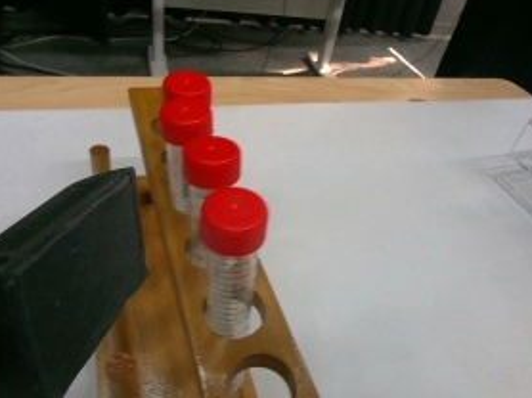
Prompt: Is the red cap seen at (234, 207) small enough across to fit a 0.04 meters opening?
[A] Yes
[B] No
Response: A

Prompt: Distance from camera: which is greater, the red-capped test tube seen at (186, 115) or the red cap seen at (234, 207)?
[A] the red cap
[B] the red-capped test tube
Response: B

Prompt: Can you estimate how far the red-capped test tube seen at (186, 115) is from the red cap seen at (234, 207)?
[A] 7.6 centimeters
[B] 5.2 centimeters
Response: B

